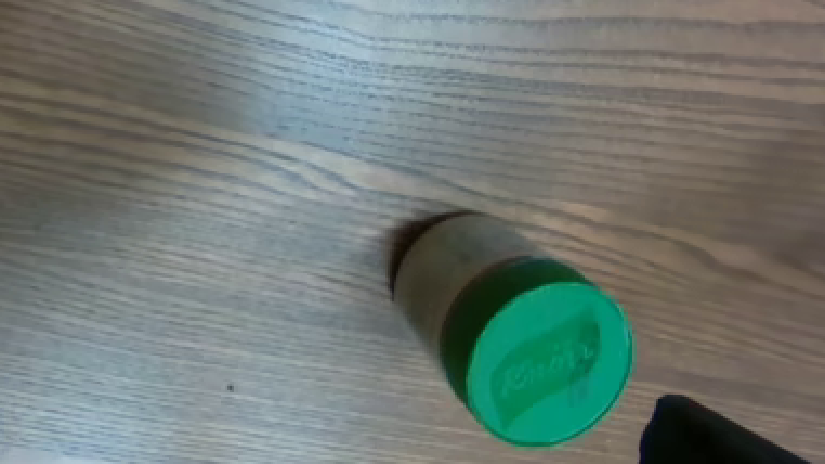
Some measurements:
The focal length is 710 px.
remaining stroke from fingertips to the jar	0.127m.
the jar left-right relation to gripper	Right.
